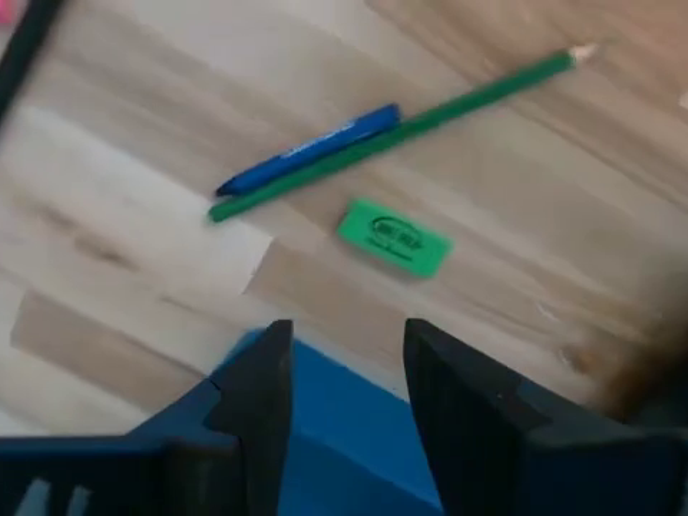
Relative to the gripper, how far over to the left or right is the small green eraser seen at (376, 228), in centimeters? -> right by 1.9 cm
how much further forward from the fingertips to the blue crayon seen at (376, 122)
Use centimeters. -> 10.5 cm
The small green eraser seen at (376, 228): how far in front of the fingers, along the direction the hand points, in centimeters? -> 10.4 cm
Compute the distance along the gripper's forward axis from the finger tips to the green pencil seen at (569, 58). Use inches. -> 3.8 in
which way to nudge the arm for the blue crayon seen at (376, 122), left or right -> right
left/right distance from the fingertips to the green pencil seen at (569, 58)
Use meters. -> right by 0.089 m
